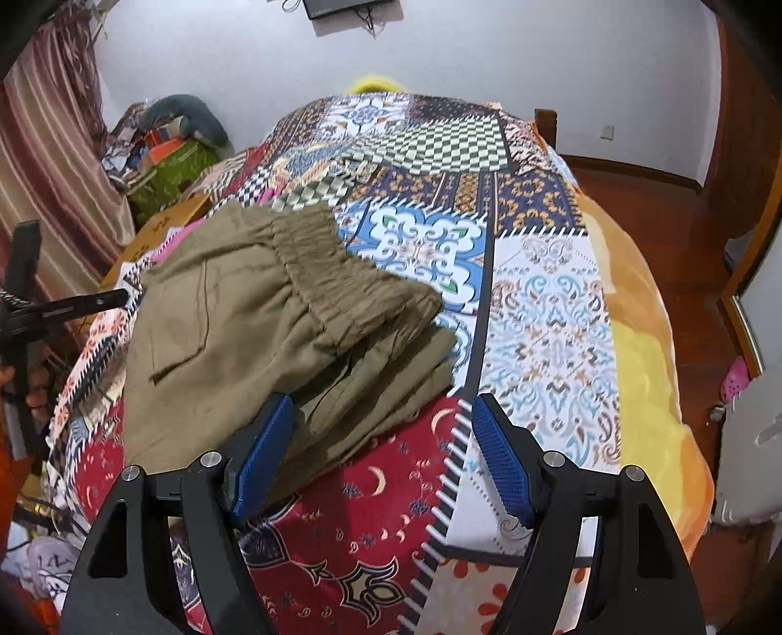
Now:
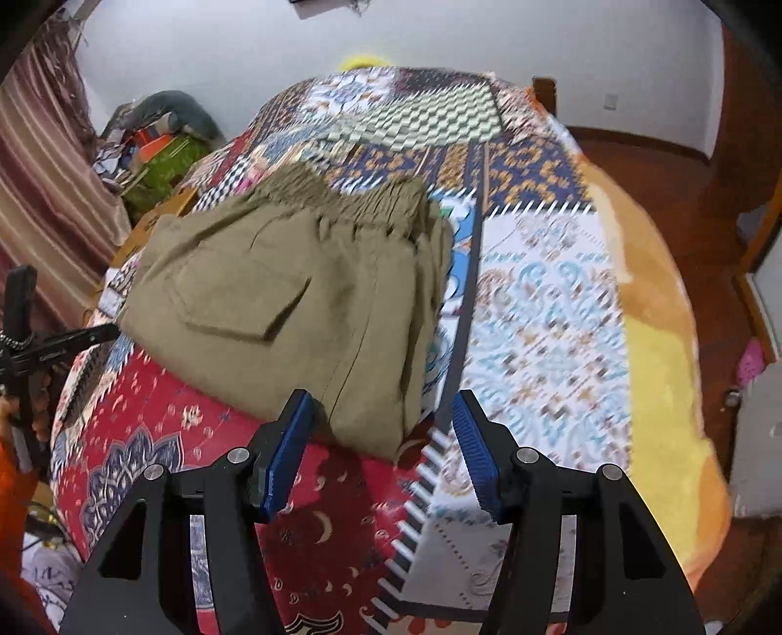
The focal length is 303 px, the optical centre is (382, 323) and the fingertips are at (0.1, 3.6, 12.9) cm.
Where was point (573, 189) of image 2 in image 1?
[570, 216]
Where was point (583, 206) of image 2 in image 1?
[577, 231]
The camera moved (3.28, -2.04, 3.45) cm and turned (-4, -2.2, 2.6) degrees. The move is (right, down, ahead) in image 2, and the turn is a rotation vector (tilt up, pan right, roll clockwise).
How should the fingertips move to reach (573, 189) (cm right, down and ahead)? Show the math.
Match in image 1: (570, 216)
Lens distortion: significant, but it mostly cancels in the depth
Without the rotation = (570, 216) rotated by (4, 2.2, -2.6) degrees = (587, 179)
Shift in x = 587 - 573 = 14 px
Pixels from centre = 587 - 382 = 205 px
Depth = (focal length * move right - pixels from centre * move ahead) / shift = (303 * 3.28 - 205 * 3.45) / 14 = (993.84 - 707.25) / 14 = 286.59 / 14 = 20.5 cm
Right of the camera ≈ 16.6 cm
Down from the camera ≈ -11.6 cm
From the fingertips = (right, down, depth) - fingertips = (16.6, -11.6, 20.5) - (0.1, 3.6, 12.9) = (16.5, -15.2, 7.6) cm
Between the fingers? no
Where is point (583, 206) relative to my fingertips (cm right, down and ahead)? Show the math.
Match in image 1: (577, 231)
Lens distortion: too large to triangulate
Estimated depth ≈ 19.1 cm
Right of the camera ≈ 16.2 cm
Down from the camera ≈ -9.4 cm
From the fingertips = (right, down, depth) - fingertips = (16.2, -9.4, 19.1) - (0.1, 3.6, 12.9) = (16.1, -13.0, 6.2) cm
Between the fingers? no
